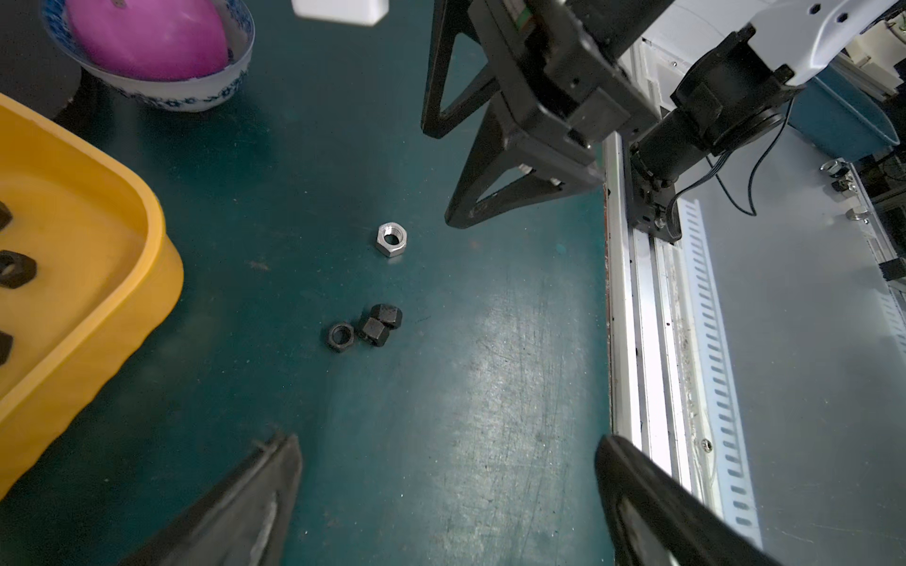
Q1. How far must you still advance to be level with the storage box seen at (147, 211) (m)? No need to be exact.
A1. Roughly 0.09 m ahead of the tips.

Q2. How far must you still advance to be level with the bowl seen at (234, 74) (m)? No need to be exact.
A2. Roughly 0.20 m ahead of the tips.

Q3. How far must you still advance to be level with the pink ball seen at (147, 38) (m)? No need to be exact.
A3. Roughly 0.16 m ahead of the tips.

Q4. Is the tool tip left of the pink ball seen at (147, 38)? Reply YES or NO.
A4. NO

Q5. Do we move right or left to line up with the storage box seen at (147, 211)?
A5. Left!

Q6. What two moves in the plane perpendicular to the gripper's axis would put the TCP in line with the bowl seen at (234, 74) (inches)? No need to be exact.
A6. The sideways and vertical offset from the gripper's axis to the bowl seen at (234, 74) is 6 in to the left and 4 in up.

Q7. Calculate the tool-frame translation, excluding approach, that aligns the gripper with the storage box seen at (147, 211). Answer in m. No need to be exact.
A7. It's 0.15 m to the left and 0.04 m up.

